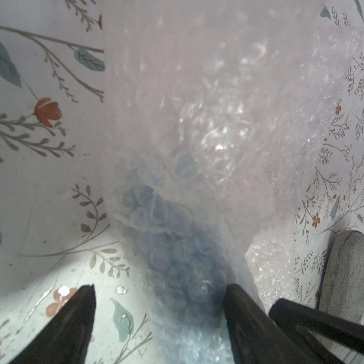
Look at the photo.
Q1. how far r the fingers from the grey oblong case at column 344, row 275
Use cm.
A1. approximately 28.6 centimeters

